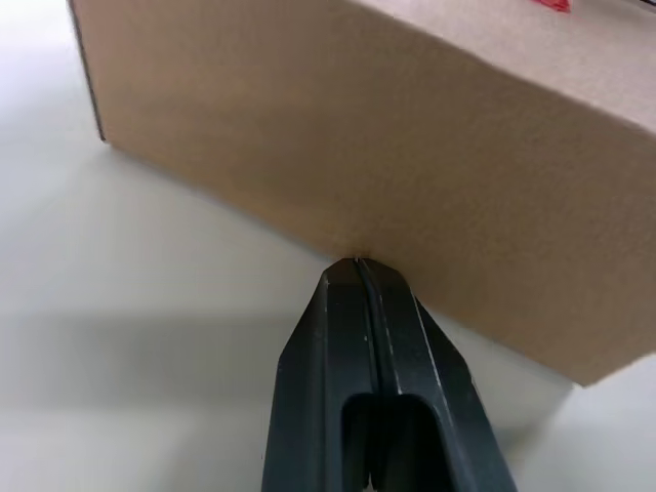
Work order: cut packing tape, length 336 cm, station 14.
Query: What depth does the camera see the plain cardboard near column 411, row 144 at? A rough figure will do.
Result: 7 cm.
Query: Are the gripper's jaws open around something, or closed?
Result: The jaws are closed with nothing held between them, and their tips are right up against the side of a cardboard box.
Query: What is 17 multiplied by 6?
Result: 17 multiplied by 6 is 102.
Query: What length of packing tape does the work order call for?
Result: 336 cm
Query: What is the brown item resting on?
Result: The brown item is resting on a pale, whitish surface.
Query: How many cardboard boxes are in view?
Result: There is one cardboard box in view.
